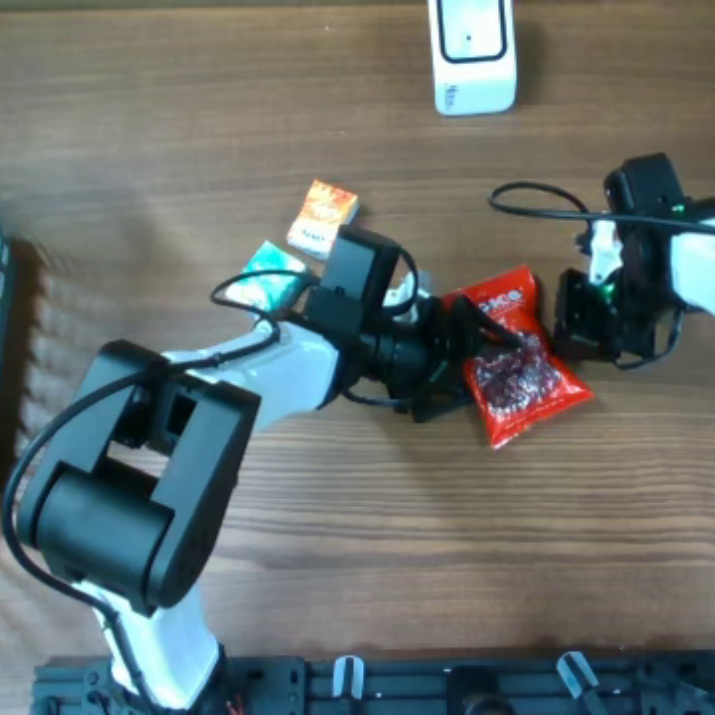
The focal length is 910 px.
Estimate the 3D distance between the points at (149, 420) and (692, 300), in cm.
38.9
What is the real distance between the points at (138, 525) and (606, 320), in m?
0.479
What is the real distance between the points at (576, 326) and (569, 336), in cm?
1.2
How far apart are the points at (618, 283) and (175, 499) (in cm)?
46.0
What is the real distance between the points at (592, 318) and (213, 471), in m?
0.448
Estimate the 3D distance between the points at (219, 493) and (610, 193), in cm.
46.3
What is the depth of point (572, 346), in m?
0.845
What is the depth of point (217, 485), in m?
0.487
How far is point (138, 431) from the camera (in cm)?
53.3
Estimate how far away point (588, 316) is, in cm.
83.5
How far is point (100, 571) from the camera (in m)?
0.487
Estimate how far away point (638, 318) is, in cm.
79.8
